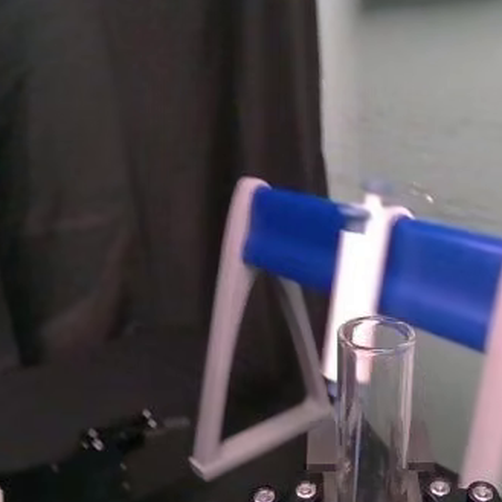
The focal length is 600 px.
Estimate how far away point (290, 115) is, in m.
0.925
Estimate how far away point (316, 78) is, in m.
0.931
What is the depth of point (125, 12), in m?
0.764
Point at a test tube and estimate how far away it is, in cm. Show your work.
Pixel: (374, 399)
Opposite edges: (339, 437), (408, 440)
Span in the image = √((408 − 339)² + (440 − 437)²) = 69 px
True span ≈ 1.6 cm
Distance from the camera = focal length × true span / span in the image = 600 × 1.6 / 69 = 13.9 cm
